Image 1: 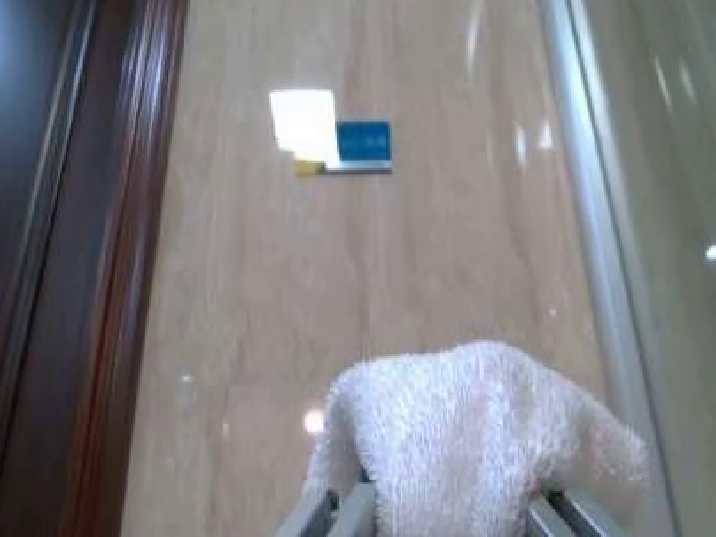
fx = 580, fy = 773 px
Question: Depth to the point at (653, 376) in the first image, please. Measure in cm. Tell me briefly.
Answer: Roughly 53.4 cm.

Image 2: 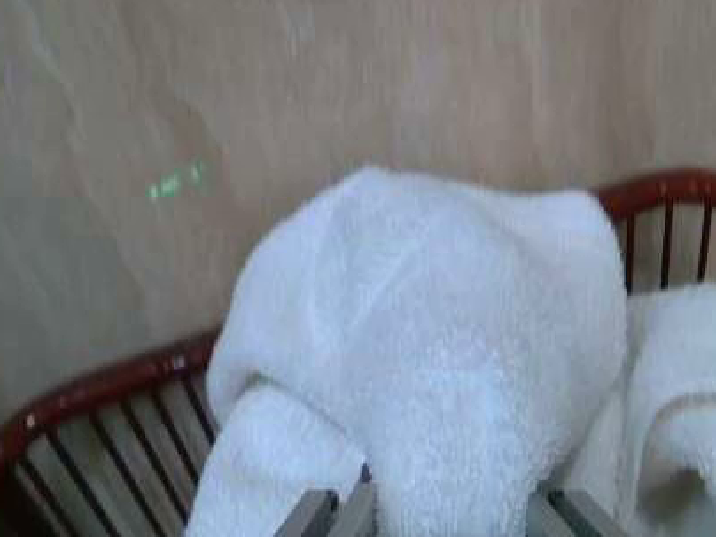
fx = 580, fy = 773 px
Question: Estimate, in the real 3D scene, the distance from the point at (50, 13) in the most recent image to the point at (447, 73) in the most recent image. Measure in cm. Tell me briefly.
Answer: Close to 16.6 cm.

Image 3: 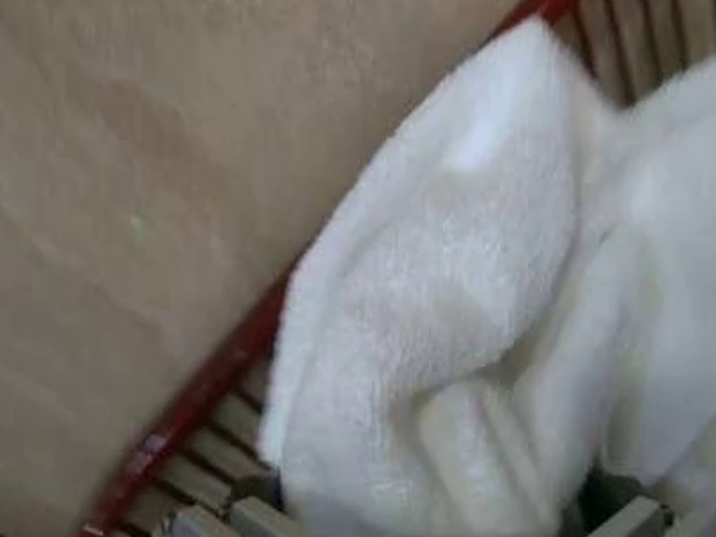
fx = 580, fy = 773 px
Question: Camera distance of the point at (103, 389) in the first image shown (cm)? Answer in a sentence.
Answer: The depth is 55.8 cm.

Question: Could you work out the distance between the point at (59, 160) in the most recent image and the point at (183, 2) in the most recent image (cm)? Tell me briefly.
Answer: Around 6.1 cm, point to point.

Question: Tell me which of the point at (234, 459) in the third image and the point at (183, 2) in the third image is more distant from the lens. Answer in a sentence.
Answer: The point at (234, 459) in the third image sits farther back.

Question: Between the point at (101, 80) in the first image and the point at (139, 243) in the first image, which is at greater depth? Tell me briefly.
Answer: Farther: the point at (101, 80) in the first image

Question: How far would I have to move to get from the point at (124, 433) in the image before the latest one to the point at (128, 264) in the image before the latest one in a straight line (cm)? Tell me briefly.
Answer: Just about 7.6 cm.

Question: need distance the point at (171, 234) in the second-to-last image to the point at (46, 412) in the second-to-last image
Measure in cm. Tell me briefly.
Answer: Around 9.7 cm.

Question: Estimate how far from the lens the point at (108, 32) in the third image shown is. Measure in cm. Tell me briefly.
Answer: Roughly 19.6 cm.

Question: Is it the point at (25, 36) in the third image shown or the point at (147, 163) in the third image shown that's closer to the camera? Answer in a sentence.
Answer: It's the point at (25, 36) in the third image shown.

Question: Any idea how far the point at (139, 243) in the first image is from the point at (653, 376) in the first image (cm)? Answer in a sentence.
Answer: It comes to 53.4 cm.

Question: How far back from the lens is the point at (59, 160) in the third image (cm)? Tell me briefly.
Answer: Close to 20.9 cm.

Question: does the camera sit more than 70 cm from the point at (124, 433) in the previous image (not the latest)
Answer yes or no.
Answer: No.

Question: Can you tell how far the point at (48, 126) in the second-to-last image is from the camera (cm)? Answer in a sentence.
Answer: Its depth is about 25.1 cm.

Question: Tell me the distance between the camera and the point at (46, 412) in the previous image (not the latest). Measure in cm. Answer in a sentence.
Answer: Its depth is about 29.9 cm.

